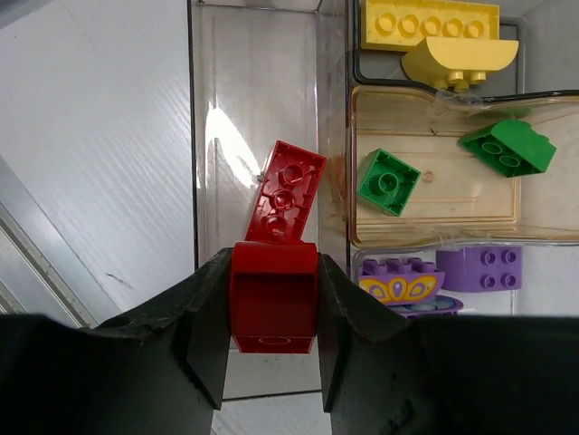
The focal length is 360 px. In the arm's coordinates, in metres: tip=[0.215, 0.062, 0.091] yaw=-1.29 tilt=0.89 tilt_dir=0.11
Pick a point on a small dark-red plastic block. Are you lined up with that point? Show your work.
Small dark-red plastic block: at (272, 312)
Spot straight below the gripper: (275, 260)
Gap right in the image ~ -0.004 m
Gap up in the image ~ -0.015 m
Image right, in the arm's axes = (cos(yaw), sin(yaw)) = (cos(-1.29), sin(-1.29)) = (0.277, -0.961)
Image up, in the arm's axes = (-sin(yaw), cos(yaw)) = (0.961, 0.277)
Move = gap right * image right + gap up * image up = -0.004 * (0.277, -0.961) + (-0.015) * (0.961, 0.277) = (-0.016, 0.000) m
Goal = tip + move = (0.215, 0.062) + (-0.016, 0.000) = (0.199, 0.062) m
Length of the move = sqrt((-0.016)**2 + 0.000**2) = 0.016 m
Lined up (within 0.02 m)? 0.016 < 0.02, so yes
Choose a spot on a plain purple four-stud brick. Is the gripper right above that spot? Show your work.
Plain purple four-stud brick: at (490, 267)
Spot straight below the gripper: (275, 260)
Gap right in the image ~ 0.155 m
Gap up in the image ~ -0.015 m
Image right, in the arm's axes = (cos(yaw), sin(yaw)) = (cos(-1.29), sin(-1.29)) = (0.277, -0.961)
Image up, in the arm's axes = (-sin(yaw), cos(yaw)) = (0.961, 0.277)
Move = gap right * image right + gap up * image up = 0.155 * (0.277, -0.961) + (-0.015) * (0.961, 0.277) = (0.029, -0.153) m
Goal = tip + move = (0.215, 0.062) + (0.029, -0.153) = (0.244, -0.091) m
Length of the move = sqrt(0.029**2 + (-0.153)**2) = 0.156 m
Lined up (within 0.02 m)? 0.156 >= 0.02, so no
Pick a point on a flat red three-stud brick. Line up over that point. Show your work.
Flat red three-stud brick: at (289, 192)
Spot straight below the gripper: (275, 260)
Gap right in the image ~ 0.018 m
Gap up in the image ~ 0.032 m
Image right, in the arm's axes = (cos(yaw), sin(yaw)) = (cos(-1.29), sin(-1.29)) = (0.277, -0.961)
Image up, in the arm's axes = (-sin(yaw), cos(yaw)) = (0.961, 0.277)
Move = gap right * image right + gap up * image up = 0.018 * (0.277, -0.961) + 0.032 * (0.961, 0.277) = (0.036, -0.008) m
Goal = tip + move = (0.215, 0.062) + (0.036, -0.008) = (0.251, 0.054) m
Length of the move = sqrt(0.036**2 + (-0.008)**2) = 0.037 m
Already lined up (within 0.02 m)? 0.037 >= 0.02, so no
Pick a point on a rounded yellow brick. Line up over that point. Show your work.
Rounded yellow brick: at (460, 61)
Spot straight below the gripper: (275, 260)
Gap right in the image ~ 0.120 m
Gap up in the image ~ 0.113 m
Image right, in the arm's axes = (cos(yaw), sin(yaw)) = (cos(-1.29), sin(-1.29)) = (0.277, -0.961)
Image up, in the arm's axes = (-sin(yaw), cos(yaw)) = (0.961, 0.277)
Move = gap right * image right + gap up * image up = 0.120 * (0.277, -0.961) + 0.113 * (0.961, 0.277) = (0.142, -0.084) m
Goal = tip + move = (0.215, 0.062) + (0.142, -0.084) = (0.357, -0.022) m
Length of the move = sqrt(0.142**2 + (-0.084)**2) = 0.165 m
Already lined up (within 0.02 m)? 0.165 >= 0.02, so no
